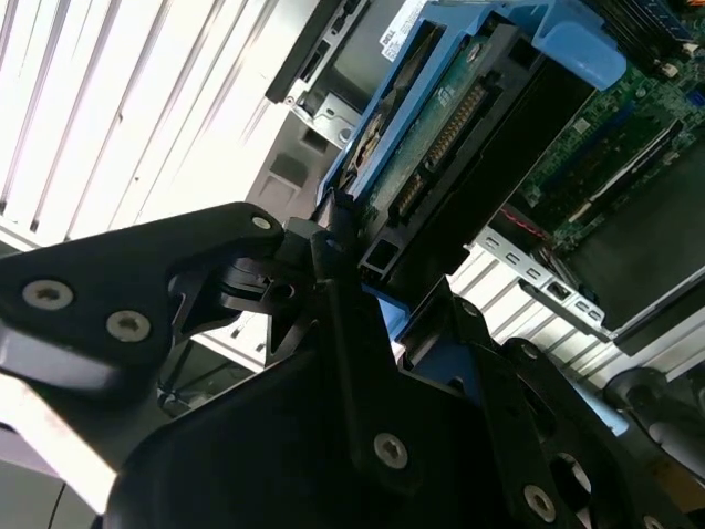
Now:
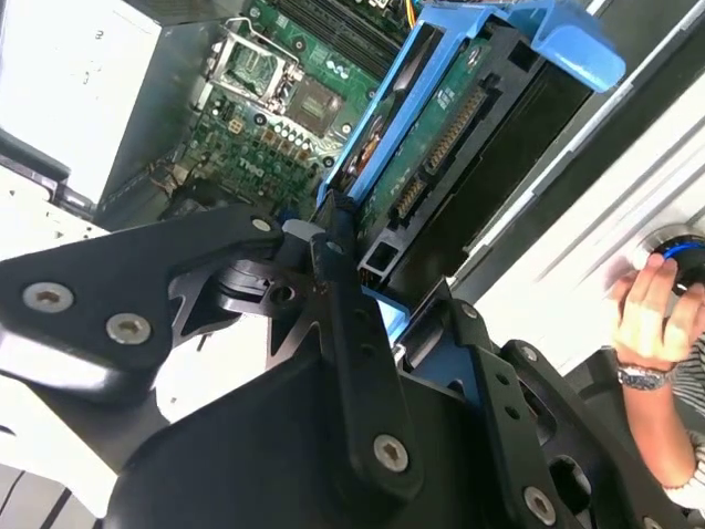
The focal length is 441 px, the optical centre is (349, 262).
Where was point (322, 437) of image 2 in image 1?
on the gripper
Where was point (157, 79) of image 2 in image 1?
hidden
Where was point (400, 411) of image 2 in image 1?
on the gripper
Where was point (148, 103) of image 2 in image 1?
hidden
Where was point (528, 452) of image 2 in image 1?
on the gripper
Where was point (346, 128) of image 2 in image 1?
hidden
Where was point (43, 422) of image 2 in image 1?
on the gripper
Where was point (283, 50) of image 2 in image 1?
hidden
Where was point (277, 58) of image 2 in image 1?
hidden
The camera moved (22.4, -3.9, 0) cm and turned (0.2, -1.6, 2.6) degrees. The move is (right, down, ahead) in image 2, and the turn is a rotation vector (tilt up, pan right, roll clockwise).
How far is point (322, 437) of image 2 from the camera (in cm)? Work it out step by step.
Match in image 1: it moves with the camera, so can't triangulate
Depth ≈ 6.9 cm
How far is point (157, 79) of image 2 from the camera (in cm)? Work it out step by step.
Match in image 1: hidden, so can't triangulate
Depth ≈ 28.1 cm
